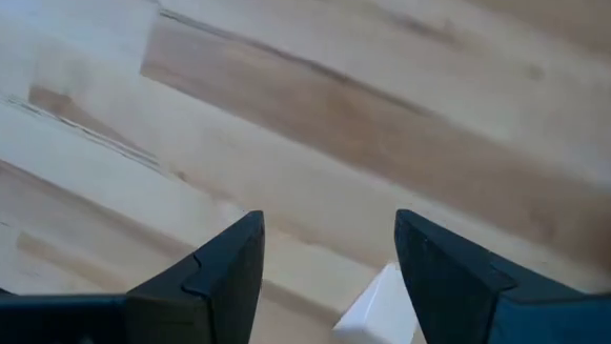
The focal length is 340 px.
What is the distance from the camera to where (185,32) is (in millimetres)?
184

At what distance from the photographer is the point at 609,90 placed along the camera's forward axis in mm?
166

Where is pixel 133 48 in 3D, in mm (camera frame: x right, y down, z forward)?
(-98, -70, 189)

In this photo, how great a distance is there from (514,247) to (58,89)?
278 millimetres

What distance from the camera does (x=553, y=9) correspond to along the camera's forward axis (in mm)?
162

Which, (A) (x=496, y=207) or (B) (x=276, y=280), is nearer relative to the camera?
(A) (x=496, y=207)

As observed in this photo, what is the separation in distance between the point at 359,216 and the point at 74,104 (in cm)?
18.2

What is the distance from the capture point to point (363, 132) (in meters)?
0.184

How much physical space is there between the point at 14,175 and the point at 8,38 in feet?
0.276

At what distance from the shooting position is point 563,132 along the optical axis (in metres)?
0.173

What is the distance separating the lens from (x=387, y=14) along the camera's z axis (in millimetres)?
170

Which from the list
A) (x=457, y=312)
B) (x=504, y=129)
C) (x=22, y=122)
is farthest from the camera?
(x=22, y=122)

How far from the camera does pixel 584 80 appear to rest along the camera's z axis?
16.7 centimetres

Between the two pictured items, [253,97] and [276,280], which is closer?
[253,97]

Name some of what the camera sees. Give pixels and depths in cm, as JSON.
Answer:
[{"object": "pale tan block", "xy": [379, 312], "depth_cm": 20.5}]

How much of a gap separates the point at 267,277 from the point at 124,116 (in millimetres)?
129

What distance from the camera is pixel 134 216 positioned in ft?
0.691

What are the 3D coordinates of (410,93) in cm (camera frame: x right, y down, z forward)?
(5.5, -4.1, 17.7)
